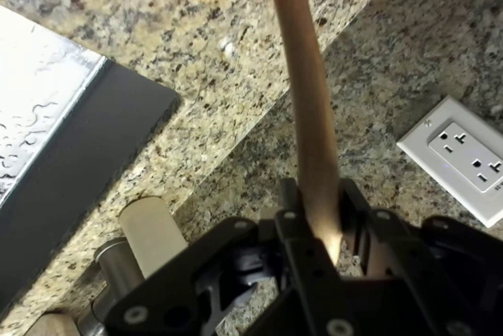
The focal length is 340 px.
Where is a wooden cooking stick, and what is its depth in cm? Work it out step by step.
Position in the image: (314, 119)
Endpoints: (295, 133), (333, 128)
Apparent size = sqrt((333 - 295)**2 + (133 - 128)**2) = 38 px
Physical size ~ 1.7 cm
Depth = focal length * physical size / apparent size = 340 * 1.7 / 38 = 15.2 cm
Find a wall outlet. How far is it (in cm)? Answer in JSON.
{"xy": [475, 162], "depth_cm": 31.9}
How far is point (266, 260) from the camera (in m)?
0.12
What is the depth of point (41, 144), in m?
0.48
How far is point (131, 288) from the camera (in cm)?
43.8
